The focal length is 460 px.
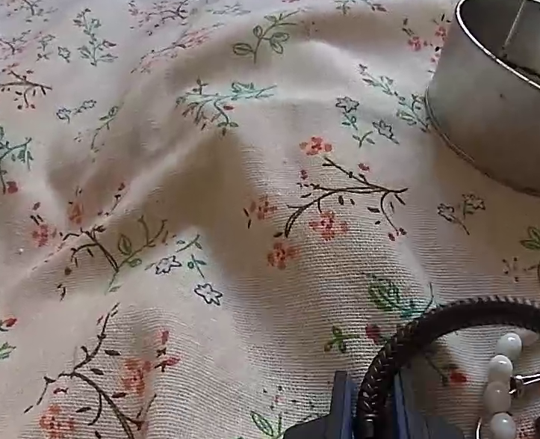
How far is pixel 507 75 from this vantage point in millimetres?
142

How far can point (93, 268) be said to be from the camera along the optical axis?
171 mm

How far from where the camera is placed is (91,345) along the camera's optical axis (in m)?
0.126

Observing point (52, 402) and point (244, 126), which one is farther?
point (244, 126)

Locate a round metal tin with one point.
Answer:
(534, 135)

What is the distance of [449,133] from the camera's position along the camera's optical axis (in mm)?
179

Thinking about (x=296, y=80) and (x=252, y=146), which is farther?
(x=296, y=80)

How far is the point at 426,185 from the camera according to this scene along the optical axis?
165 mm

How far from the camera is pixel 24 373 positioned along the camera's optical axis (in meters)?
0.132

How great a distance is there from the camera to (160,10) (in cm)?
31.5

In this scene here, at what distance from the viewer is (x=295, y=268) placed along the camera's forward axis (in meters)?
0.137

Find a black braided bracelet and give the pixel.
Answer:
(519, 311)

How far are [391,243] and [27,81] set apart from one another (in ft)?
0.704

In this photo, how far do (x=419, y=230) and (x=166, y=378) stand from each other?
0.095 metres

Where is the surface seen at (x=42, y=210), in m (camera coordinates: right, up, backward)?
(-0.108, 0.007, -0.198)

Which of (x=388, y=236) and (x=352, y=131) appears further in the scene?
(x=352, y=131)

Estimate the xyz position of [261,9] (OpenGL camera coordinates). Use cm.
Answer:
(-1.0, 12.6, -25.8)

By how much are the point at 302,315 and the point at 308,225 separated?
0.029 metres

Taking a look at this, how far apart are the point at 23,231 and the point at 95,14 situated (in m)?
0.174
